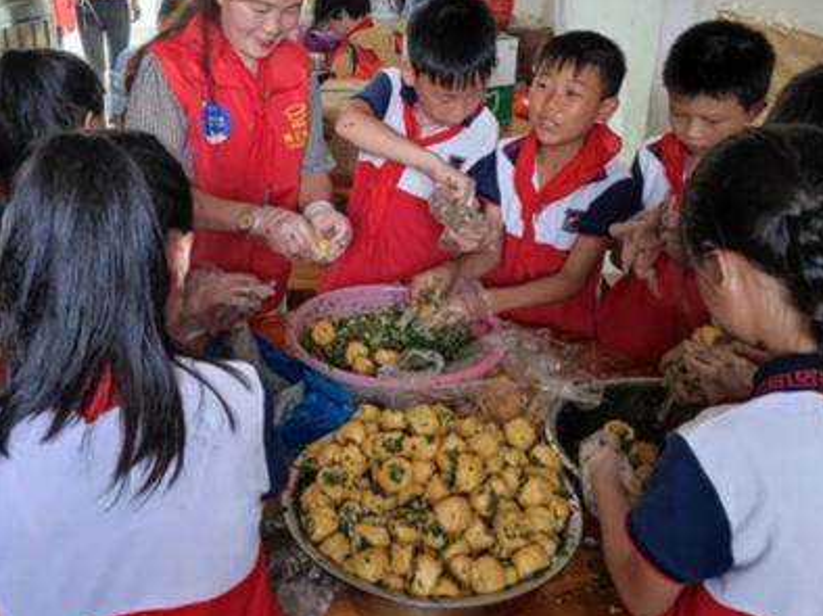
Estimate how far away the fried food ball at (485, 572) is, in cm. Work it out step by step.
Opposite edges: (487, 554), (487, 594)
Actual size ≈ 5.5 cm
Size in the image = 594 − 554 = 40 px
Focal length ≈ 820 px
Depth = focal length × actual size / size in the image = 820 × 5.5 / 40 = 112.8 cm
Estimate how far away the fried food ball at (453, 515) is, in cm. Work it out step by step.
Opposite edges: (434, 515), (473, 515)
Actual size ≈ 5.8 cm
Size in the image = 473 − 434 = 39 px
Depth = focal length × actual size / size in the image = 820 × 5.8 / 39 = 121.9 cm
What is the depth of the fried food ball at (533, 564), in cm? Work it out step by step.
Opposite edges: (516, 576), (552, 556)
Actual size ≈ 5.7 cm
Size in the image = √((552 − 516)² + (576 − 556)²) = 41 px
Depth = focal length × actual size / size in the image = 820 × 5.7 / 41 = 114.0 cm
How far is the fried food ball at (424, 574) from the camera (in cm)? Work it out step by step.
Opposite edges: (430, 552), (421, 596)
Actual size ≈ 6.3 cm
Size in the image = √((430 − 421)² + (596 − 552)²) = 45 px
Depth = focal length × actual size / size in the image = 820 × 6.3 / 45 = 114.8 cm
